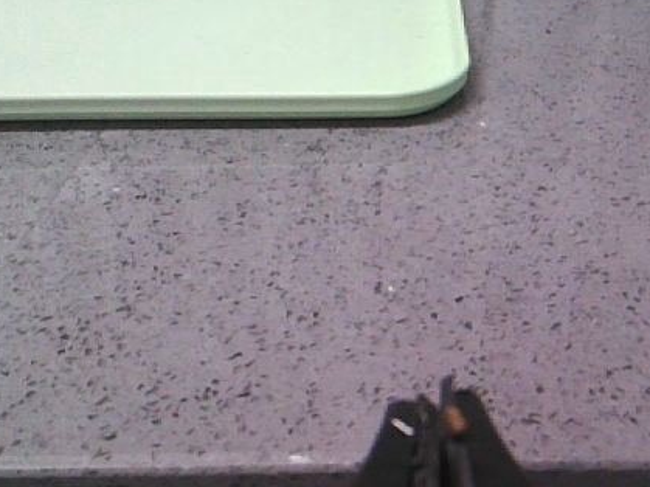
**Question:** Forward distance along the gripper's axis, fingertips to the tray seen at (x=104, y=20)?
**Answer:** 0.301 meters

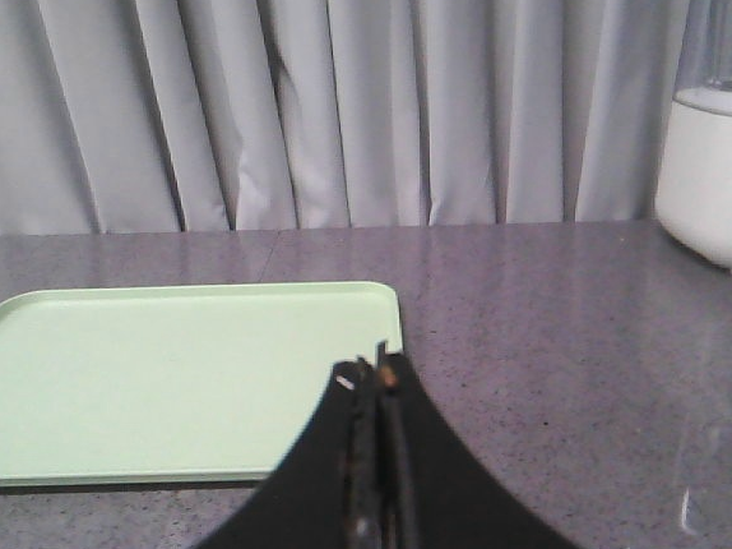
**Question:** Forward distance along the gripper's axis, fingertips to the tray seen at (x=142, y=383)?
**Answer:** 0.314 meters

